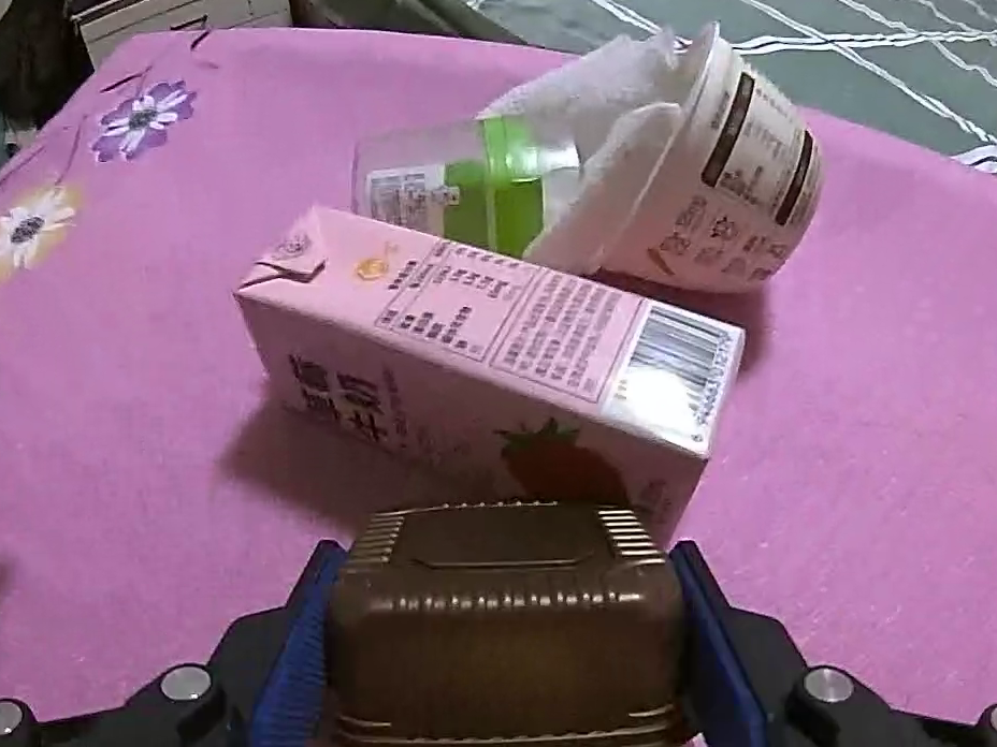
the brown ribbed plastic tub at (499, 626) is the destination; in depth from the camera, the green label goes closer
versus the brown ribbed plastic tub at (499, 626), the pink strawberry milk carton at (489, 357) in camera depth: farther
Carrying the green label to the white paper bowl at (725, 184) means a horizontal move to the right in the frame.
direction to move the pink flowered cloth at (82, 548) to reach the brown ribbed plastic tub at (499, 626), left or right: right
If the pink flowered cloth at (82, 548) were picked up and set down at the white tissue, it would have traveled across the image to the right.
Along the camera's depth axis, the brown ribbed plastic tub at (499, 626) relative to the pink flowered cloth at (82, 548) is closer.
Considering only the image's vertical axis, the way the pink strawberry milk carton at (489, 357) lies from the white paper bowl at (725, 184) is down.
